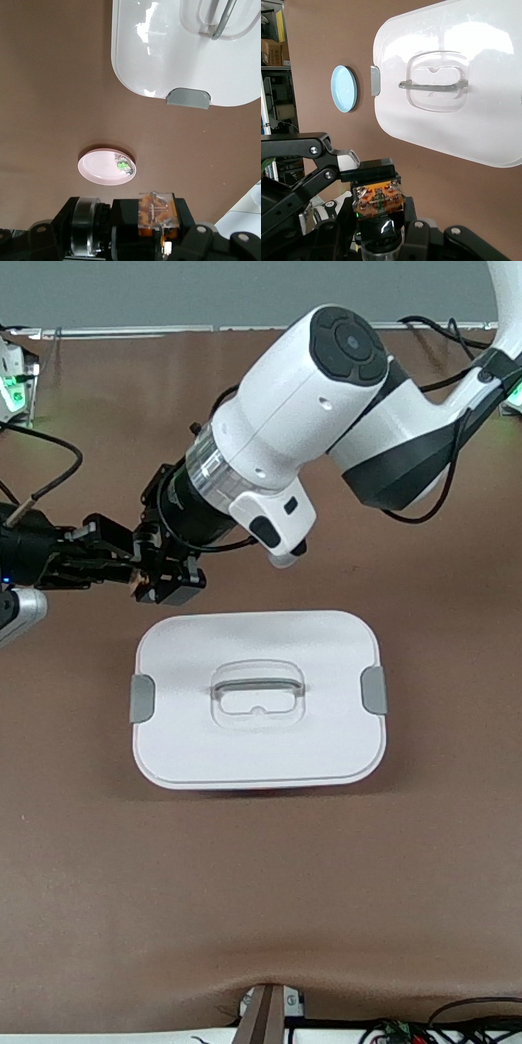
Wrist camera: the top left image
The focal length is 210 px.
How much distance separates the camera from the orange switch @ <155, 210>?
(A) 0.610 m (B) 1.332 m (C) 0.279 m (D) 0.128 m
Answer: (D) 0.128 m
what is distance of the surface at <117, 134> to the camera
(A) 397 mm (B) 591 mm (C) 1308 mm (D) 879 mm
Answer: (B) 591 mm
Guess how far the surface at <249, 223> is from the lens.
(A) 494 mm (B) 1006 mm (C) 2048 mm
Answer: (B) 1006 mm
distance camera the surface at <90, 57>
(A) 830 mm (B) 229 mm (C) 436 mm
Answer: (C) 436 mm
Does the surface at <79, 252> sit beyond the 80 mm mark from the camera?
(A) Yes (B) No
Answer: (A) Yes
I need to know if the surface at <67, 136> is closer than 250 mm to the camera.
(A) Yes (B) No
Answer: (B) No
